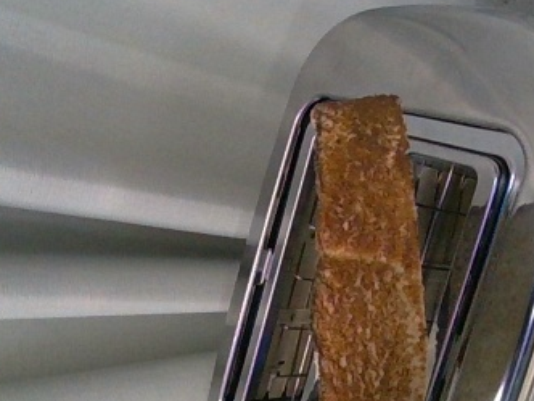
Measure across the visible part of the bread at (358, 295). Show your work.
Actual size ≈ 1.4 cm
Edge pixels: (314, 299), (422, 290)
Size in the image = √((422 - 314)² + (299 - 290)²) = 108 px
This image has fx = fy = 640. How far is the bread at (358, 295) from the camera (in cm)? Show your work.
Distance = focal length · actual size / size in the image = 640 · 1.4 / 108 = 8.3 cm
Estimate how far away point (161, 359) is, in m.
0.384
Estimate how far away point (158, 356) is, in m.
0.384
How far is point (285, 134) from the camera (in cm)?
30.3
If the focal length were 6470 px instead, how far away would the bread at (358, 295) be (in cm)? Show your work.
Distance = focal length · actual size / size in the image = 6470 · 1.4 / 108 = 83.9 cm
